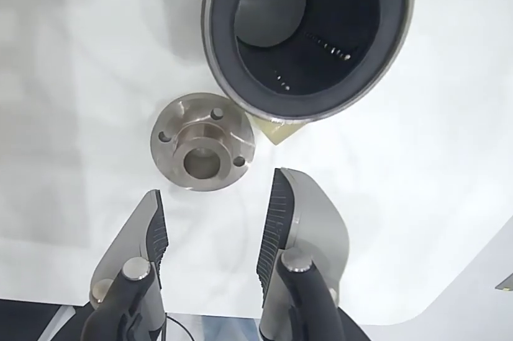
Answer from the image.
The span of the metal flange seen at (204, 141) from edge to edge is 5.5 centimetres.
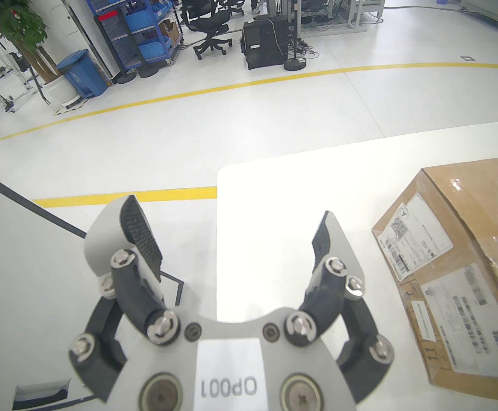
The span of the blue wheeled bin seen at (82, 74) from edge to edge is 41.5 centimetres.
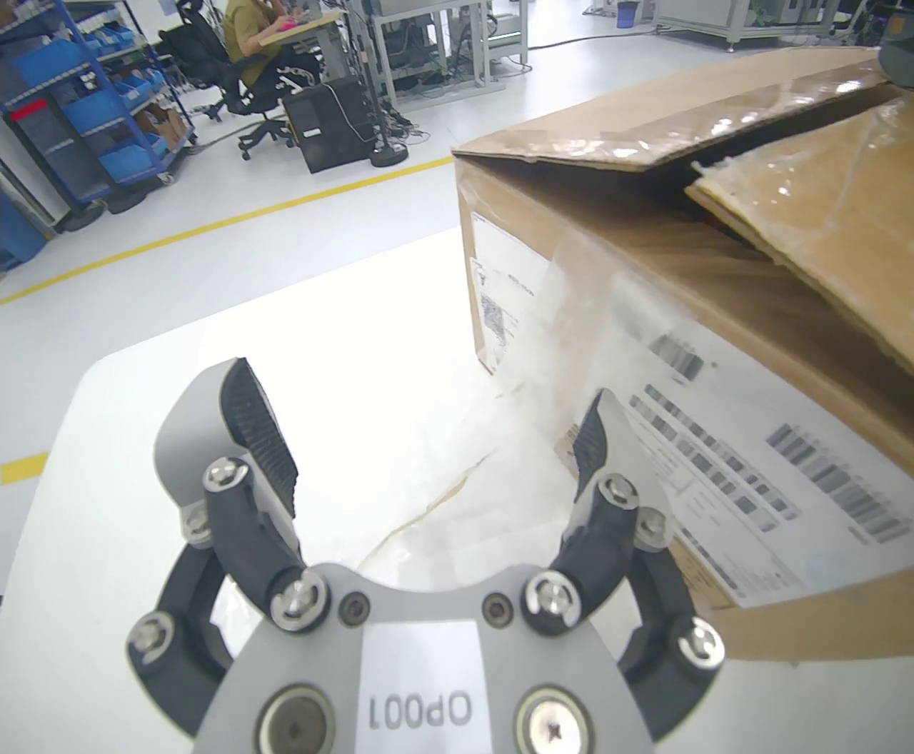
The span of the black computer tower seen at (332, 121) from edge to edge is 51.5 centimetres.
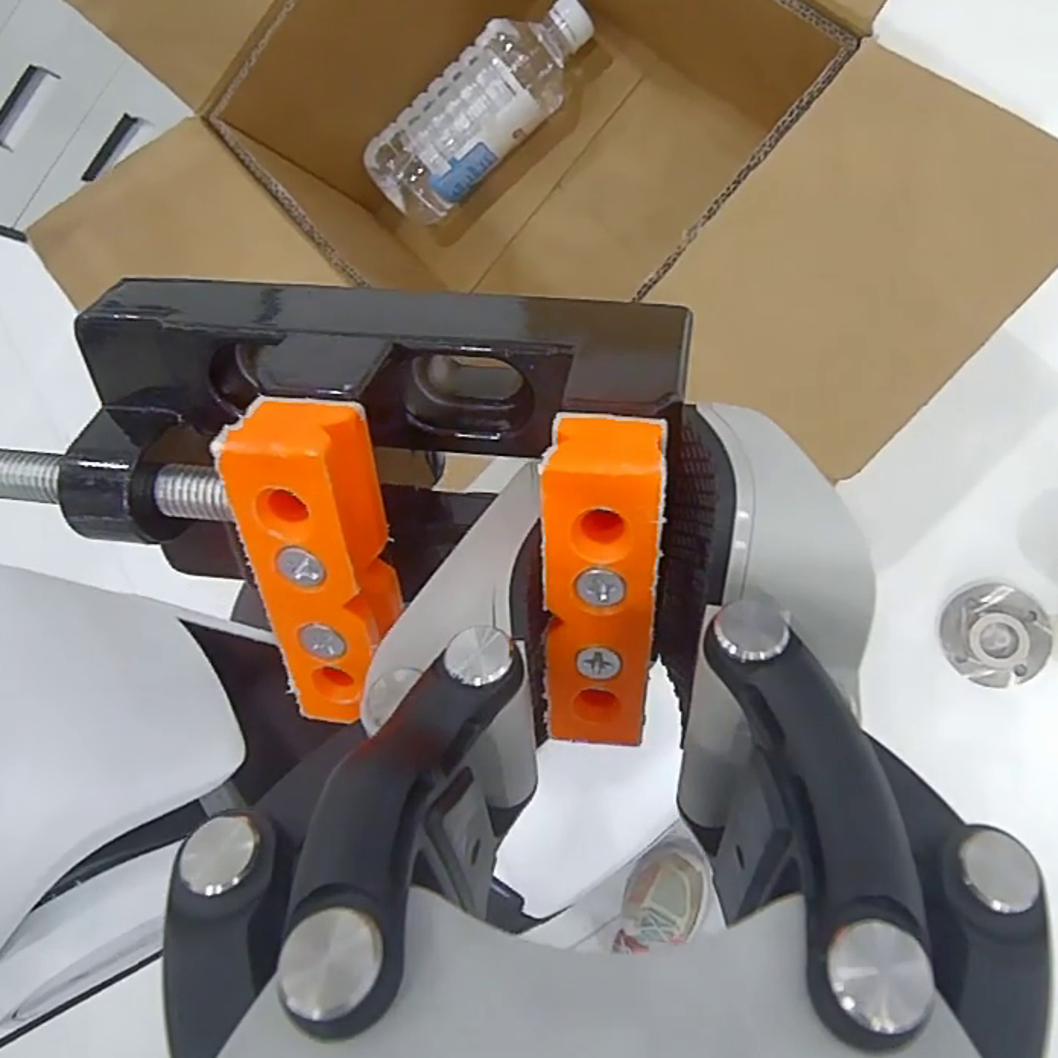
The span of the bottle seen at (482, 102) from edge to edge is 7.3 centimetres.
